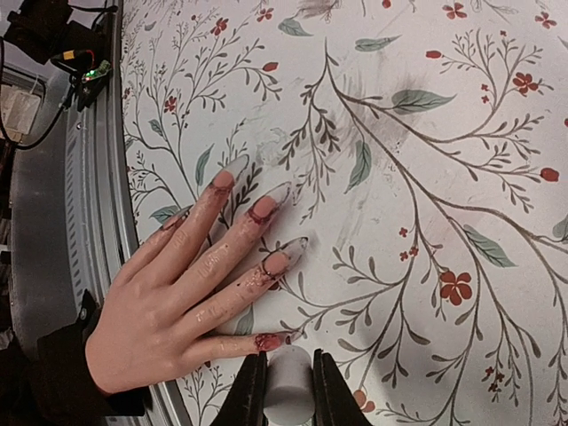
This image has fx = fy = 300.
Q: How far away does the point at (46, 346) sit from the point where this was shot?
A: 18.5 cm
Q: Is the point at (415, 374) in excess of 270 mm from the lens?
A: No
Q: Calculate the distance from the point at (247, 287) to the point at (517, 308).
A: 12.6 cm
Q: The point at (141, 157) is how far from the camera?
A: 23.2 cm
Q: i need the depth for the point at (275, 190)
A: 16.2 cm
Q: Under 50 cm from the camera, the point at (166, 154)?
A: Yes
